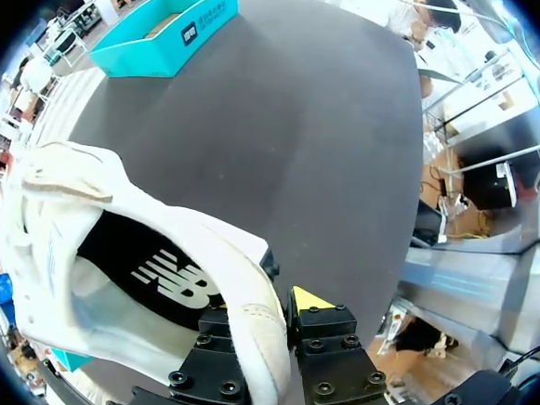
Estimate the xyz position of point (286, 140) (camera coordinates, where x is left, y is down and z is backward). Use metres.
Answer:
(-0.031, -0.117, -0.358)

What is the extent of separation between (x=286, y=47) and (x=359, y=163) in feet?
1.171

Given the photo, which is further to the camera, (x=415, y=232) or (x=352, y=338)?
(x=415, y=232)

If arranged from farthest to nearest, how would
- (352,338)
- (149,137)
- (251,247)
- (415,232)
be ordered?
1. (415,232)
2. (149,137)
3. (251,247)
4. (352,338)

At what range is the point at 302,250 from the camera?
334mm

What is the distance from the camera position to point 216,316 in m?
0.076

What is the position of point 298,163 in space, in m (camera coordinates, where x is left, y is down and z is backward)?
(-0.052, -0.073, -0.354)

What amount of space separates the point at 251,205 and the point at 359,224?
205 mm

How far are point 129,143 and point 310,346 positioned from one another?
0.472 metres

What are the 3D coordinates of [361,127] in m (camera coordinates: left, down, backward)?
(-0.196, -0.166, -0.373)

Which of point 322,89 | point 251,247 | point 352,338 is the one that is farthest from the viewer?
point 322,89

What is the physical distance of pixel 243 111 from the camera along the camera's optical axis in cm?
36.2

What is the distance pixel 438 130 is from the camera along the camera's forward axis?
120.7 centimetres

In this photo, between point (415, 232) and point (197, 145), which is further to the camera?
point (415, 232)

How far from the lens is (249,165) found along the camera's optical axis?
0.348 meters

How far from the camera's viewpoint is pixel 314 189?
349mm

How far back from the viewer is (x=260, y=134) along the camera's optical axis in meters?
0.357

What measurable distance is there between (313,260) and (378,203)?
176 mm

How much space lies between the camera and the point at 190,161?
343mm

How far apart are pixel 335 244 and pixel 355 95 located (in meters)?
0.348

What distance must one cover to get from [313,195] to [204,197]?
7.64 inches

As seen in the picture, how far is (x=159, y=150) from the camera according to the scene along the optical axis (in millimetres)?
342

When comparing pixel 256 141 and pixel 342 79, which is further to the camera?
pixel 342 79
